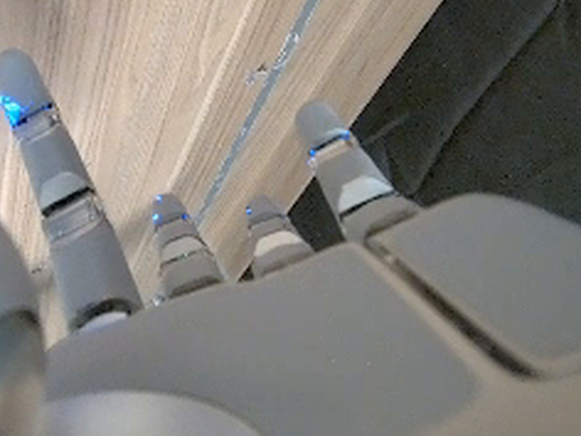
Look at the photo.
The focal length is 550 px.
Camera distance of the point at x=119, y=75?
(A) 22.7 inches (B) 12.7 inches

B

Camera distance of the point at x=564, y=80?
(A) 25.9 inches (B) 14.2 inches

A

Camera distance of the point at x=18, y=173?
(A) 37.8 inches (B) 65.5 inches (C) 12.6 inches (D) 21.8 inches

C

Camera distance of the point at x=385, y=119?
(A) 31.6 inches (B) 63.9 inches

A

